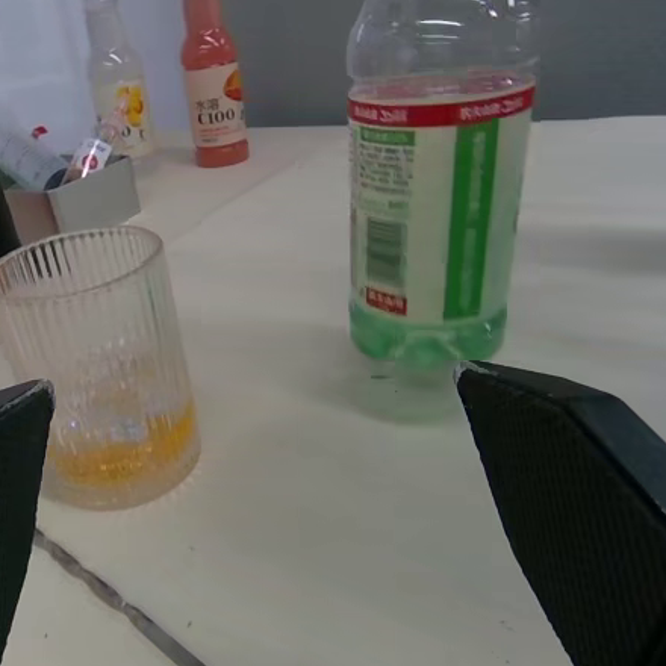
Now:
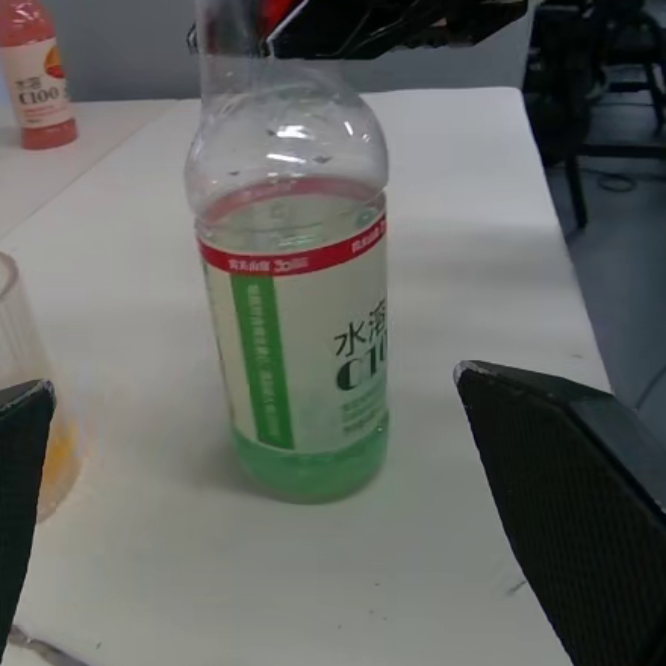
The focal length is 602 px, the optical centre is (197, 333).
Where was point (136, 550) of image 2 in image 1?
[243, 541]
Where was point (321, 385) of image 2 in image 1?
hidden
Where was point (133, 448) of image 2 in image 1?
[257, 444]
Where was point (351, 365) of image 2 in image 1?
hidden
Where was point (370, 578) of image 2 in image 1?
[498, 618]
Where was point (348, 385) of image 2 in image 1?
hidden
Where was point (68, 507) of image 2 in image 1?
[184, 490]
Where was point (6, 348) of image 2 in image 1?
[141, 317]
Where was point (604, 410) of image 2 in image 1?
on the gripper
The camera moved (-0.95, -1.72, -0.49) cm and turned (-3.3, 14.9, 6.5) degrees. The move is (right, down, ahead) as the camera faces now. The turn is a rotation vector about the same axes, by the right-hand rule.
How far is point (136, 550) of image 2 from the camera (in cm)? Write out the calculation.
Same point in image 1: (243, 541)
Lens distortion: small
With the camera's turn undone = (243, 541) rotated by (3.3, -14.9, -6.5) degrees = (107, 507)
Shift in y = 507 - 550 = -43 px
Pixels from centre = 507 - 333 = 174 px
Depth = (focal length × move down - pixels from centre × move ahead) / shift = (602 × (-1.72) - 174 × (-0.49)) / (-43) = (-1035.44 - (-85.26)) / (-43) = -950.18 / (-43) = 22.1 cm
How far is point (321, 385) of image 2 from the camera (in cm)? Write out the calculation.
Same point in image 1: hidden, so can't triangulate
Estimated depth ≈ 19.6 cm
